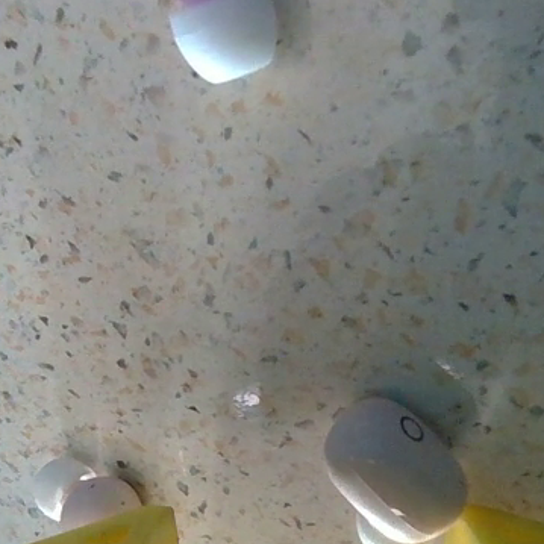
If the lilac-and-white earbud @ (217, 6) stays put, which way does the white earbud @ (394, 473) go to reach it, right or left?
Left.

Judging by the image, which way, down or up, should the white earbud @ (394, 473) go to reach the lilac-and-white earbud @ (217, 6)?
Up.

